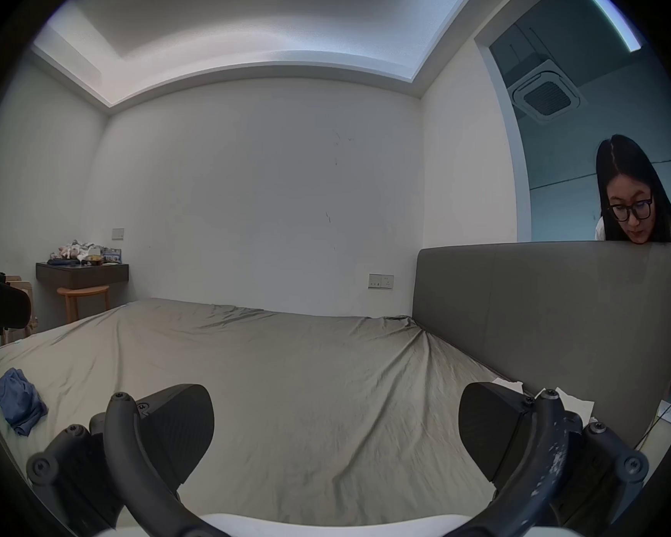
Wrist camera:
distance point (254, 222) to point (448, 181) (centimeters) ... 126
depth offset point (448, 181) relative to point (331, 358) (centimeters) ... 38
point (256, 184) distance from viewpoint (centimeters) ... 136
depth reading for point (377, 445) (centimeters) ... 35
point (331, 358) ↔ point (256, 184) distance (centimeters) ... 120
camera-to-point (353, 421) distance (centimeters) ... 44
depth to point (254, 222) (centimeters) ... 137
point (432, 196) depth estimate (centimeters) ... 137
